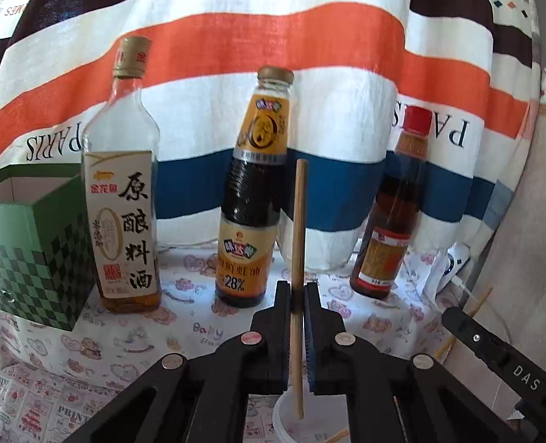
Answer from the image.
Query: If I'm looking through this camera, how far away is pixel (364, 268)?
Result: 12.4 inches
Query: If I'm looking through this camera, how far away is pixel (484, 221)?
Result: 10.7 inches
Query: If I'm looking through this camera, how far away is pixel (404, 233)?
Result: 11.2 inches
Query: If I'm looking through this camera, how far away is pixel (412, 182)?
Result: 10.6 inches
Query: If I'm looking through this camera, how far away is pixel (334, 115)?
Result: 7.2 inches
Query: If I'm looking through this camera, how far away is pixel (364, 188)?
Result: 8.5 inches
